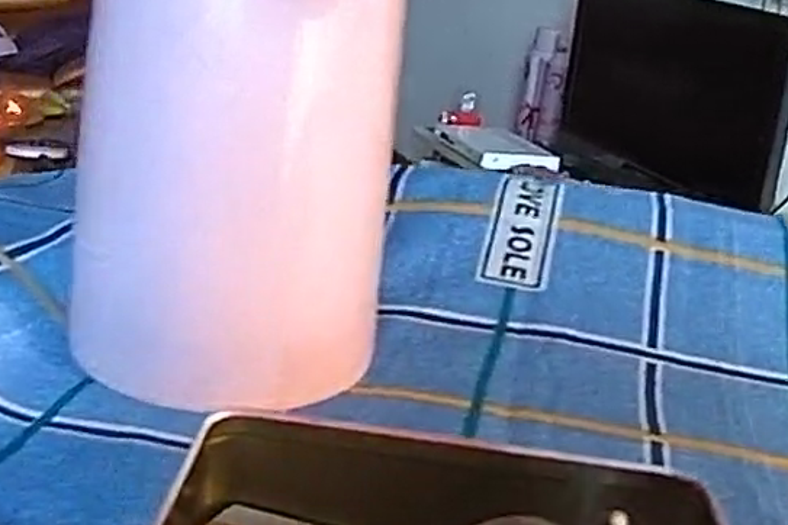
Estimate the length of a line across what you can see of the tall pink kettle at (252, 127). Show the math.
Actual span ≈ 12.1 cm
Edges: (81, 112), (391, 140)
Span in pixels = √((391 - 81)² + (140 - 112)²) = 311 px
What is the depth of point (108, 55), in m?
0.30
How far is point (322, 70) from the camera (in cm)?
30.7
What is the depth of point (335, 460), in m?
0.26
